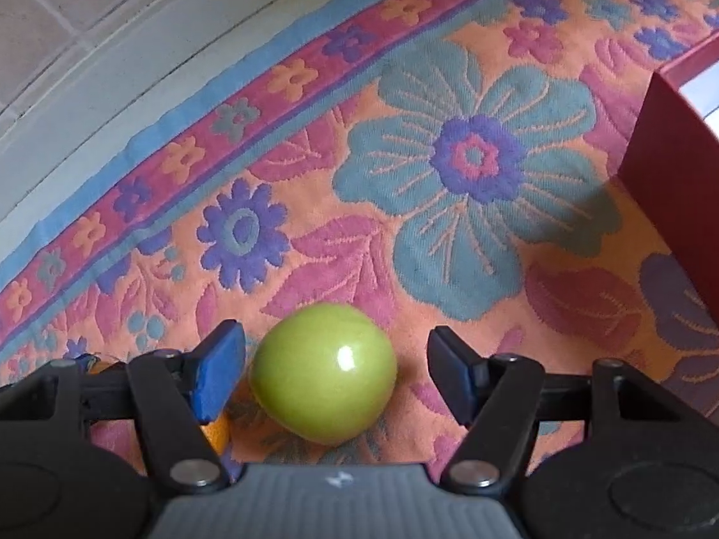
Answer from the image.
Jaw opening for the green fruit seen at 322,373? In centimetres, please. Best guess: 4.7 cm.
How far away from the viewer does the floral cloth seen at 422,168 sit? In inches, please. 8.3 in.
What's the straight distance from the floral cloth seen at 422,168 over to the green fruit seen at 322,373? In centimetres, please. That's roughly 10.6 cm.
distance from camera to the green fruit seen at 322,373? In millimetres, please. 146 mm, roughly.
